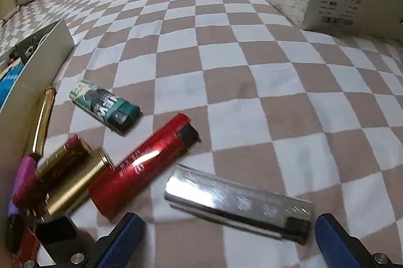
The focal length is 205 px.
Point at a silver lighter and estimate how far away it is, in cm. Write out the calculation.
Location: (238, 203)
Opposite edges: (234, 228), (246, 186)
Apparent span = √((246 - 234)² + (228 - 186)²) = 44 px
Real span ≈ 2.3 cm
Depth = focal length × real span / apparent span = 205 × 2.3 / 44 = 10.7 cm
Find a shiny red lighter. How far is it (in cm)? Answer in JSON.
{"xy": [144, 164], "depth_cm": 11.1}
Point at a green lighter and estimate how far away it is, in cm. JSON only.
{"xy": [106, 105], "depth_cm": 12.8}
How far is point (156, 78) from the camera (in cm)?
15.1
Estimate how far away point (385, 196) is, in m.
0.11
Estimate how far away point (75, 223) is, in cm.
9.9
